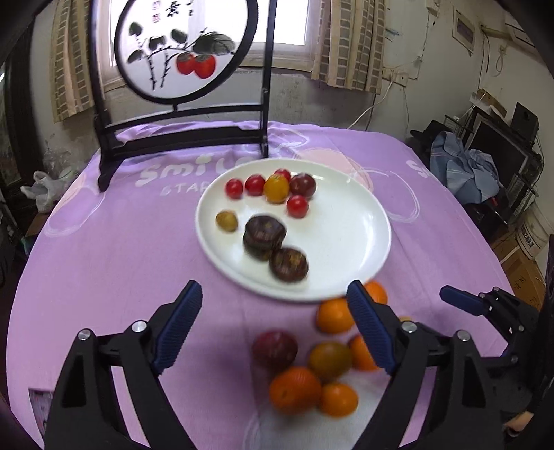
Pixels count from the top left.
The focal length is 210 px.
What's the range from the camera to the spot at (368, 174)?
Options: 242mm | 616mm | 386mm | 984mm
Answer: 386mm
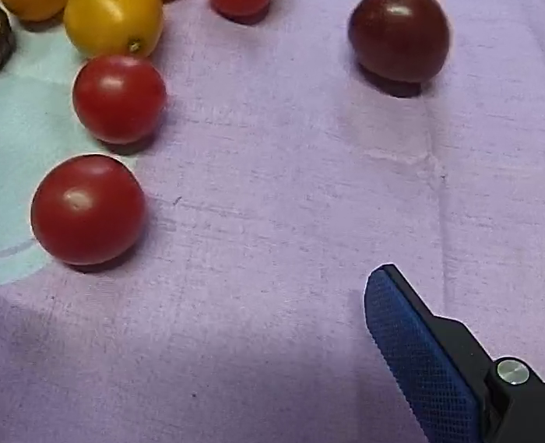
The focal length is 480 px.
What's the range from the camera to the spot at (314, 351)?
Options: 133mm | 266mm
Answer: 133mm
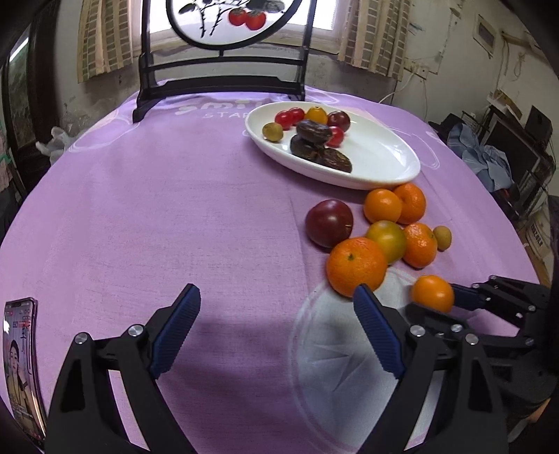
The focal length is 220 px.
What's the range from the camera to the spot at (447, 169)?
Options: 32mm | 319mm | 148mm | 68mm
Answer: 319mm
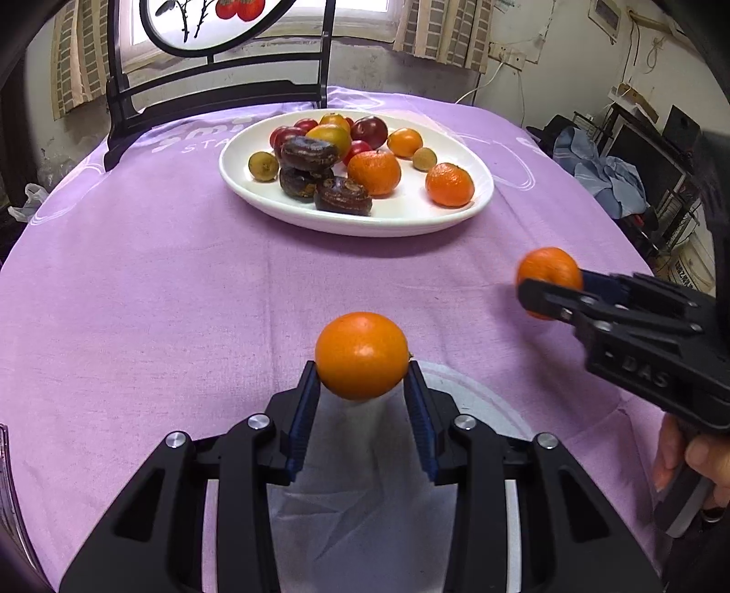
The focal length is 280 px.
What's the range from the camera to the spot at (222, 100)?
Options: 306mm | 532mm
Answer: 306mm
